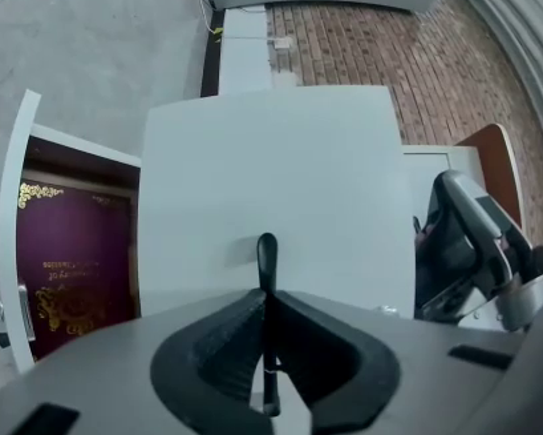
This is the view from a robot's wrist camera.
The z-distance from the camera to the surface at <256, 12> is 89.2cm.
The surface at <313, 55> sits 87.0cm from the camera.
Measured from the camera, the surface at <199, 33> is 75.8cm away.
